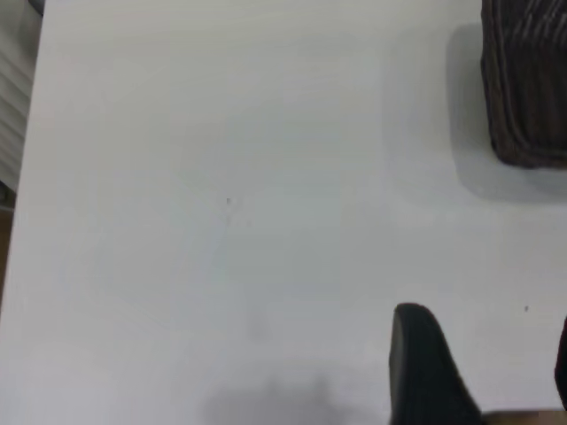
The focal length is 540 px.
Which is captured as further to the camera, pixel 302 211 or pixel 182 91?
pixel 182 91

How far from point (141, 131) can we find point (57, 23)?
16.9 cm

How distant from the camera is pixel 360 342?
49.8cm

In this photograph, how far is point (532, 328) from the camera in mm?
499

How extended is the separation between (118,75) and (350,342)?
370mm

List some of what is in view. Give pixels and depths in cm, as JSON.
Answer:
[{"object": "basket", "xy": [527, 88], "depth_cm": 55.1}]

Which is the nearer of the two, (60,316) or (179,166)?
(60,316)

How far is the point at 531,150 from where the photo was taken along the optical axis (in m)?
0.445

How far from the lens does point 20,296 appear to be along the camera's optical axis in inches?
20.45

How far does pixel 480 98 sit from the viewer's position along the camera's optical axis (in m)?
0.569

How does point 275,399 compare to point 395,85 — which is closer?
point 275,399

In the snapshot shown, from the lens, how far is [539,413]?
480mm

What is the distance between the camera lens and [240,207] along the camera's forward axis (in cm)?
54.0

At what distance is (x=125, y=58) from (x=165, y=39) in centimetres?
4.8

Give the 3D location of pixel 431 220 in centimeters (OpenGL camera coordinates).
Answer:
(13.8, -0.2, -53.1)

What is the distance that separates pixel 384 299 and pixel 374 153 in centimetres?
15.0

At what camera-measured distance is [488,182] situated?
0.541 m

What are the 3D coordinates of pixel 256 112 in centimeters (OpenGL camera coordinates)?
(-3.5, 11.2, -57.1)
